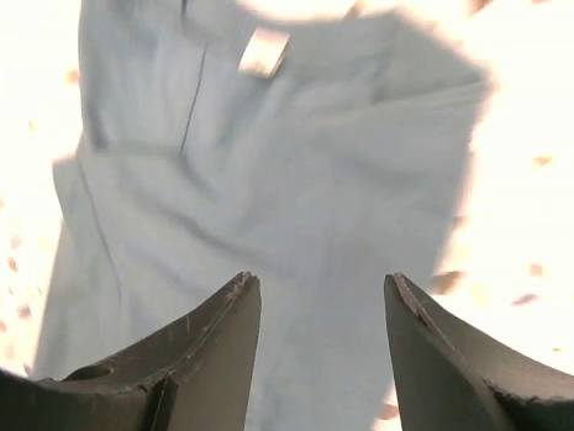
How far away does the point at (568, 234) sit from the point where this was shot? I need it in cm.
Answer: 26.9
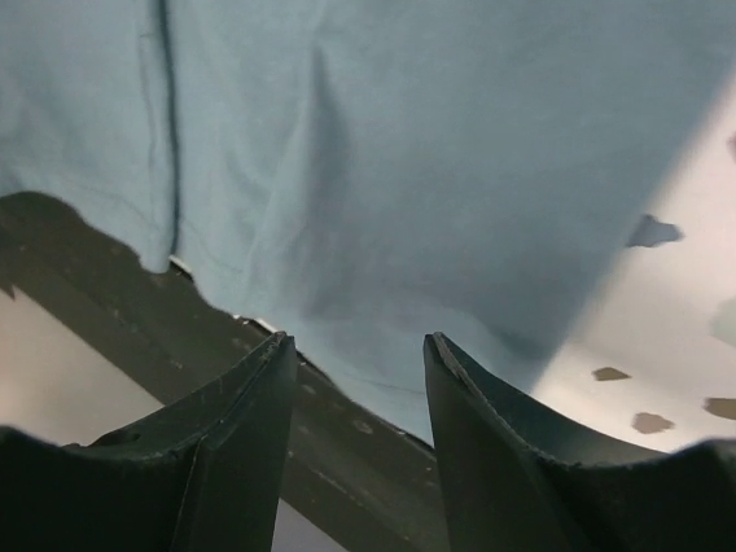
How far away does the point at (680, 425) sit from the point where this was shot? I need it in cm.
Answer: 15.1
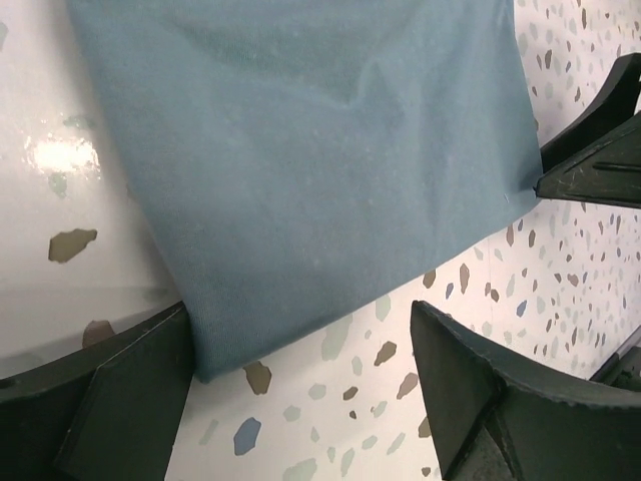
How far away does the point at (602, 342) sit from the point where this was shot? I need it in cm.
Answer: 45.9
